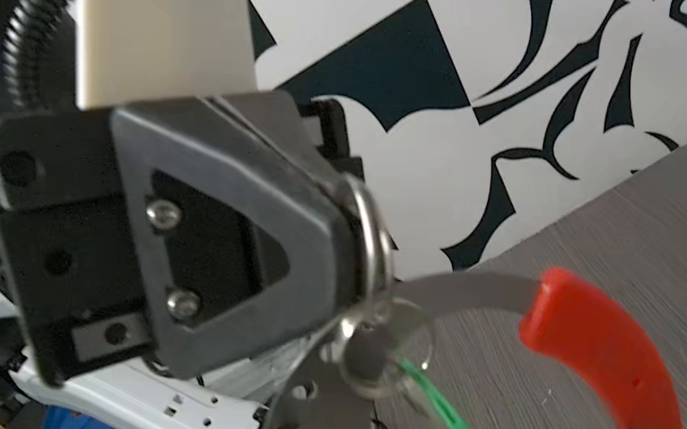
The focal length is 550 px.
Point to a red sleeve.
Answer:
(610,367)

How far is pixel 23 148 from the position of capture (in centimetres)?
13.6

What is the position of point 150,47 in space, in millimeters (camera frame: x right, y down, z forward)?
(-47, -39, 148)

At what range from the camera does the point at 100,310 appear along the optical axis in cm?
15.5

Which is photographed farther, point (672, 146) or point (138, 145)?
point (672, 146)

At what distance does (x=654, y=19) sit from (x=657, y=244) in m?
0.273

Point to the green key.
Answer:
[458,426]

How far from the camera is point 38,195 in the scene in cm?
13.9

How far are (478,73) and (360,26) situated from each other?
0.148 m

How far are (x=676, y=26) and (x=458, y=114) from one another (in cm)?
28.8

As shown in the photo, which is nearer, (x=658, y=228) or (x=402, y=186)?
(x=658, y=228)

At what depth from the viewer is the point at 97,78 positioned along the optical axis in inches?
5.68

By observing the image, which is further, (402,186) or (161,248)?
(402,186)

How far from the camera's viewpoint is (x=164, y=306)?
5.87 inches

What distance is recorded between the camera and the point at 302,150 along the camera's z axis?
126 millimetres

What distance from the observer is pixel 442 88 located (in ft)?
2.134

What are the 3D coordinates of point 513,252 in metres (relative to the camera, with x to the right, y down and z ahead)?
(0.212, 0.046, 0.655)

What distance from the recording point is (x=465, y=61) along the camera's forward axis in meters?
0.639

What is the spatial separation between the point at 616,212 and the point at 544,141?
133 millimetres
